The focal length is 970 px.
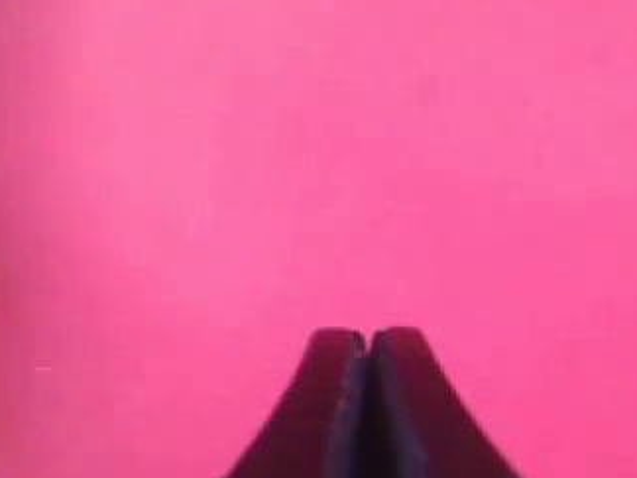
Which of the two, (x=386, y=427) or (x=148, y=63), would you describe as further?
(x=148, y=63)

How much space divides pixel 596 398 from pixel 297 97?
0.077 m

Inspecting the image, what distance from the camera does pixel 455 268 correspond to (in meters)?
0.176

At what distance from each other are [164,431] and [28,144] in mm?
56

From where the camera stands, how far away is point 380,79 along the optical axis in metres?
0.174

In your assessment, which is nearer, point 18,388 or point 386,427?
point 386,427

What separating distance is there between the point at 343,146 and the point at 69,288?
5.4 centimetres

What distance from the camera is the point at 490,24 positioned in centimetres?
17.3

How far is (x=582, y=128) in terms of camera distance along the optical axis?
0.174 m

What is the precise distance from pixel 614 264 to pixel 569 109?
0.030 m

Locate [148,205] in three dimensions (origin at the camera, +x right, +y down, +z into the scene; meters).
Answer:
(-0.030, -0.006, 0.176)

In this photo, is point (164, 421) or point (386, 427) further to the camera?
point (164, 421)

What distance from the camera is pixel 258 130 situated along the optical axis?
0.574ft

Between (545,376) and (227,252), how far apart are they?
6.2 centimetres

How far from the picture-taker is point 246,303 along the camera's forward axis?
176mm

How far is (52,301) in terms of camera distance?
6.94 inches

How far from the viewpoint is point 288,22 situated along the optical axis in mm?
173

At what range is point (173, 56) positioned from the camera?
0.174m

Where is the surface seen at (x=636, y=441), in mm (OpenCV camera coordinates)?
(58, 37, 180)

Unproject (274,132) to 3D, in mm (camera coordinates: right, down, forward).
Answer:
(-8, -19, 175)

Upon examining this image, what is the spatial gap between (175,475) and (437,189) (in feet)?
0.224
